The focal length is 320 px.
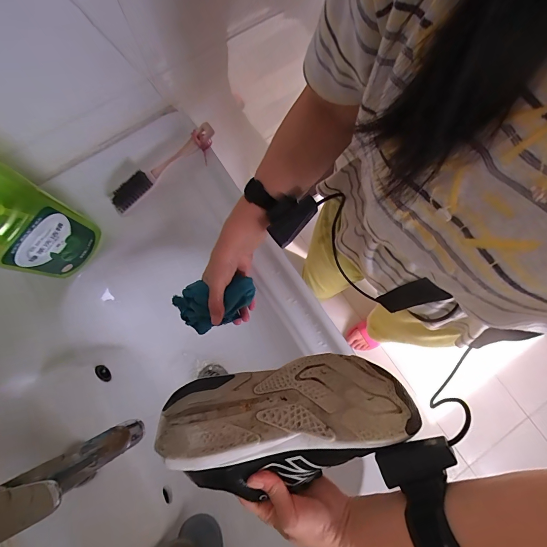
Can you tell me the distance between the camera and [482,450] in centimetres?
127.6

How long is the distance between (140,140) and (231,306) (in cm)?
33.2

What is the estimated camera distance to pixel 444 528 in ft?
0.890

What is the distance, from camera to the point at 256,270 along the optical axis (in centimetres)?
52.1

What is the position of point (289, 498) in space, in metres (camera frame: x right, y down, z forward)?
(0.015, 0.222, 0.318)

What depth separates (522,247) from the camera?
19.0cm

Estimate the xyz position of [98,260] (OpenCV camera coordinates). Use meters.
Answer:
(-0.295, -0.022, 0.544)

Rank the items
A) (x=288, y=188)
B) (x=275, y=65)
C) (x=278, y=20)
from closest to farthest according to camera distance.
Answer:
(x=288, y=188)
(x=278, y=20)
(x=275, y=65)

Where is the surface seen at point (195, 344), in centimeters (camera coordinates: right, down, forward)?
(-15.7, 14.3, 65.2)

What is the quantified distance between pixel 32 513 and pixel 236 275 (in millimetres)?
317

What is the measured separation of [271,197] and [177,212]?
22.5 cm

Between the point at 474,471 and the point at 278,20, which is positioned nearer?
the point at 278,20

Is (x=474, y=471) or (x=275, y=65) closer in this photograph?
(x=275, y=65)

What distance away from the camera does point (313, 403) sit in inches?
12.74

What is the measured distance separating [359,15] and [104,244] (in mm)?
495

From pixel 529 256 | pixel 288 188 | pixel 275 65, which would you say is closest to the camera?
pixel 529 256

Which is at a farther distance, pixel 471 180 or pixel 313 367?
pixel 313 367

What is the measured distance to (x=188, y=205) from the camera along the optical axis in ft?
1.874

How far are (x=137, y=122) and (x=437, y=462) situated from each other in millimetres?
626

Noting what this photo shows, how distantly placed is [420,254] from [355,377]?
0.163 metres

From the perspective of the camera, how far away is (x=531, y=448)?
124.6 cm

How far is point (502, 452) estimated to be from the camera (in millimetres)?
1257

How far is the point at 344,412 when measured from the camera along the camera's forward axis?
0.317 meters
